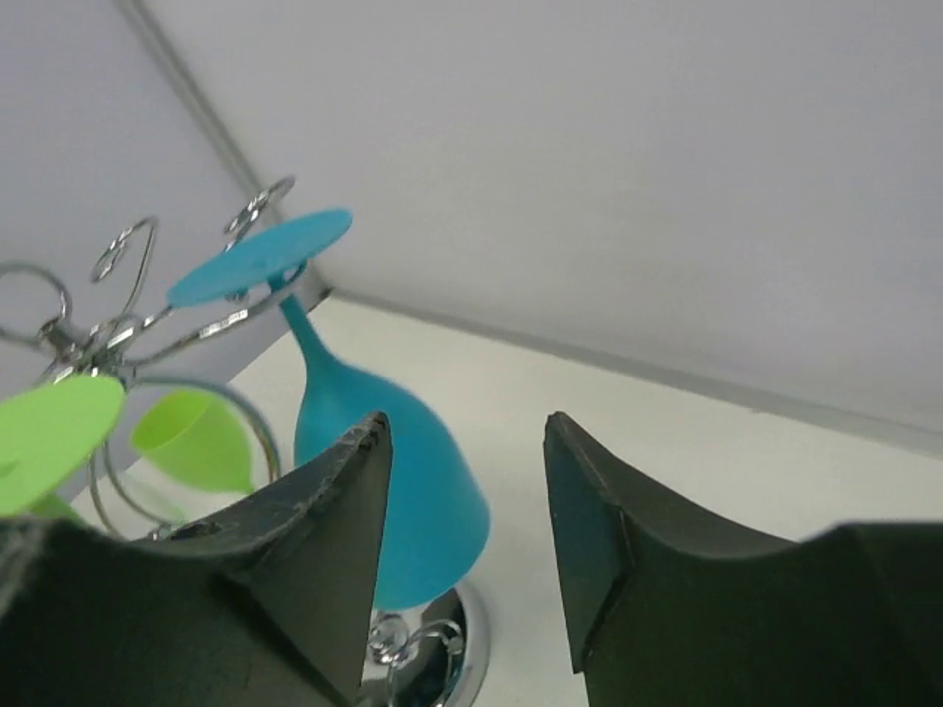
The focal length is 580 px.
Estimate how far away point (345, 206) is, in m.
0.783
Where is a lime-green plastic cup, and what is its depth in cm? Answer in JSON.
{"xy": [187, 435], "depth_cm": 48.6}
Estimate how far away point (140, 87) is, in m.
0.775
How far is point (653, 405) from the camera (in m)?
0.534
